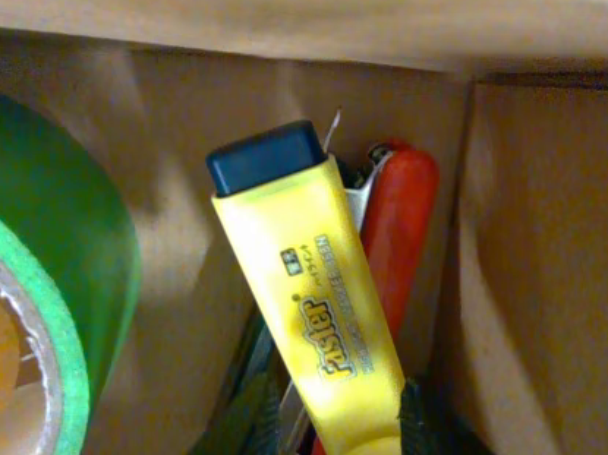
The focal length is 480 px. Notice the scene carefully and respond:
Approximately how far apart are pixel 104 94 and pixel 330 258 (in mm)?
74

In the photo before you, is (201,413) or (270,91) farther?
(201,413)

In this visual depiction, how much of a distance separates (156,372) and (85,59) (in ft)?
0.28

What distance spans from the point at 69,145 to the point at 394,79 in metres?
0.08

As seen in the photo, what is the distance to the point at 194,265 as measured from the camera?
13.1cm

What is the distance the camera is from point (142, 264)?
0.13 meters

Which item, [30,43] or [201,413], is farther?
[201,413]

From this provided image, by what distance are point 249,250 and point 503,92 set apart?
0.08 meters

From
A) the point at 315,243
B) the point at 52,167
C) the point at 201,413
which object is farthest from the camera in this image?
the point at 201,413

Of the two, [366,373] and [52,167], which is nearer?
[366,373]

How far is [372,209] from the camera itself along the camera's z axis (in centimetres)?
11.5

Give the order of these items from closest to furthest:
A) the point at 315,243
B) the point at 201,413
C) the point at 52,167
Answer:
the point at 315,243 < the point at 52,167 < the point at 201,413

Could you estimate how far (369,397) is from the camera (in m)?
0.08

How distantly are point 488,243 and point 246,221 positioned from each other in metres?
0.07

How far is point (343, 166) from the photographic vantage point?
12.5 centimetres

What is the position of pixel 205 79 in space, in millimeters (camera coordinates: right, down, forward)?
(-23, -36, 118)

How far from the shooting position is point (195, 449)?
66 millimetres

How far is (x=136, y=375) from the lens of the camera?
0.14m

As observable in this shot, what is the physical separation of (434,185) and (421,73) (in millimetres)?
31

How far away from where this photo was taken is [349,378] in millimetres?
83

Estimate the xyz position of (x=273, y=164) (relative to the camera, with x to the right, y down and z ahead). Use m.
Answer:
(-0.005, -0.010, 0.076)

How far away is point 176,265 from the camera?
131mm

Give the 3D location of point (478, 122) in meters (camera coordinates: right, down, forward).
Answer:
(0.048, -0.029, 0.127)
